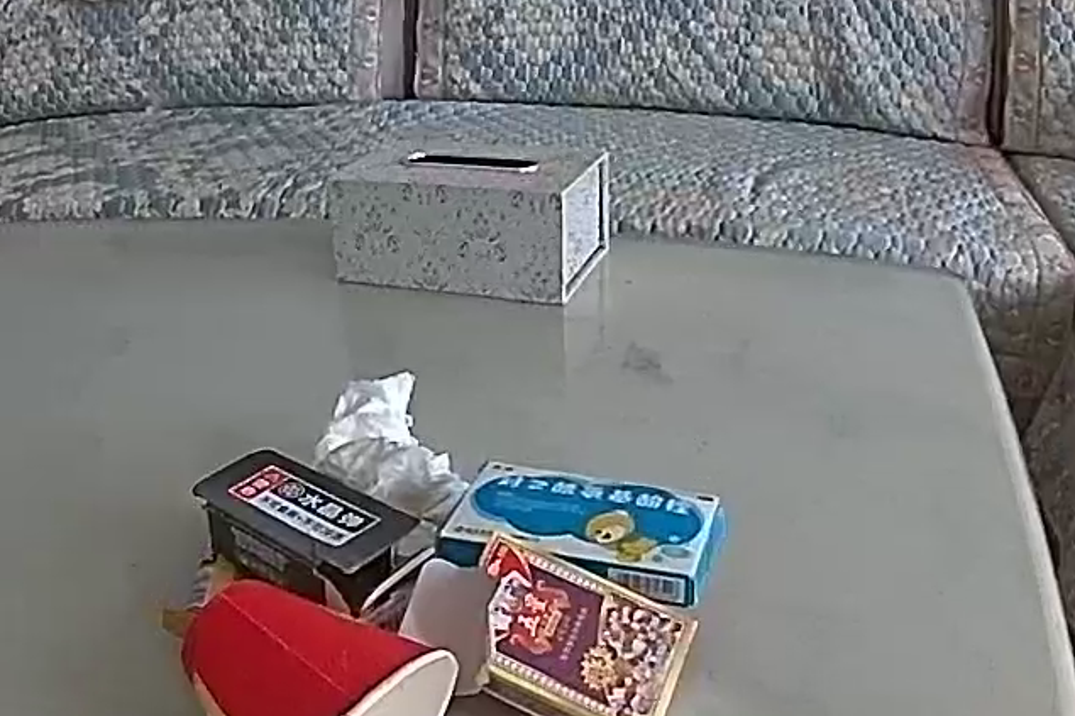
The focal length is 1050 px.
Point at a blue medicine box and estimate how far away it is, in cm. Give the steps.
Location: (584, 518)
Opposite edges: (459, 503), (717, 557)
Apparent size = sqrt((717 - 459)^2 + (557 - 503)^2) = 264 px
Physical size: about 11.2 cm
Depth = focal length * physical size / apparent size = 1050 * 11.2 / 264 = 44.5 cm
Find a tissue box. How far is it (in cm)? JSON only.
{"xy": [469, 222], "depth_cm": 71.3}
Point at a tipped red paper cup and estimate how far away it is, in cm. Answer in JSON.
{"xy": [312, 696], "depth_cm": 35.0}
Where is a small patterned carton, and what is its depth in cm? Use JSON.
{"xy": [593, 654], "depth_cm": 37.6}
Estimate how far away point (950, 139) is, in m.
1.305
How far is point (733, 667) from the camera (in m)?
0.410
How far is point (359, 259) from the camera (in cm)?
76.4
